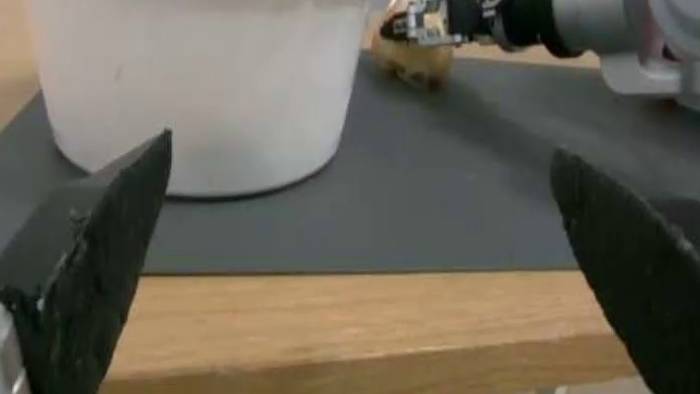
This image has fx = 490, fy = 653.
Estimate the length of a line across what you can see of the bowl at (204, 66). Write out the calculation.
Real size: about 18.3 cm
Edge pixels: (33, 44), (352, 86)
Size in the image = sqrt((352 - 33)^2 + (86 - 44)^2) = 322 px
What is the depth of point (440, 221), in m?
0.298
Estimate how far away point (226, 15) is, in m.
0.236
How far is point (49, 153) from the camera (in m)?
0.313
